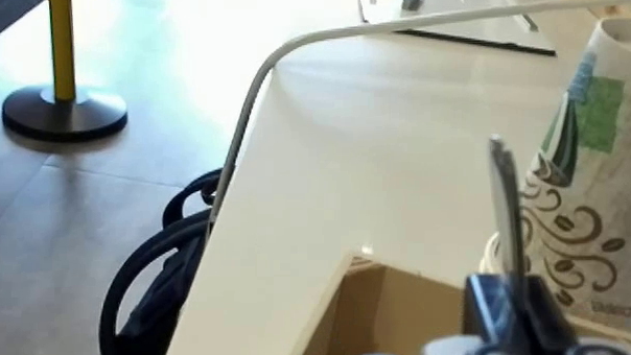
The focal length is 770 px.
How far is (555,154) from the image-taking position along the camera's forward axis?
0.29 meters

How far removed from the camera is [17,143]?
2107 millimetres

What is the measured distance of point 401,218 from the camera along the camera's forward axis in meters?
0.46

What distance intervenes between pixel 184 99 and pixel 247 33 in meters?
0.70

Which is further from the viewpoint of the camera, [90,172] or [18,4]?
[18,4]

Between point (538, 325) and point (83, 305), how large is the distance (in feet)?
5.09

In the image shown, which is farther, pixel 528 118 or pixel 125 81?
pixel 125 81

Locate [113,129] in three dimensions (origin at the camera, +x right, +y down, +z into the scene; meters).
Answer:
(-0.566, -0.130, 2.219)

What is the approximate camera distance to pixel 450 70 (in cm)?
68.5

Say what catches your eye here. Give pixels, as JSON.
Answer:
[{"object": "cake slicer", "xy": [508, 210]}]

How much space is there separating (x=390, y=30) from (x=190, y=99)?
1861mm

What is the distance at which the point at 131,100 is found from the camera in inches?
95.64

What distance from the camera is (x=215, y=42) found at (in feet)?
9.67

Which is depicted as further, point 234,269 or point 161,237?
point 161,237

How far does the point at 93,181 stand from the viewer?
78.57 inches

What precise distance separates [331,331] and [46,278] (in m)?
1.48

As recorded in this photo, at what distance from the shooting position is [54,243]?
1.75 meters

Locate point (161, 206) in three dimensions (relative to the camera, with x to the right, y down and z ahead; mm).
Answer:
(-382, 74, 1940)
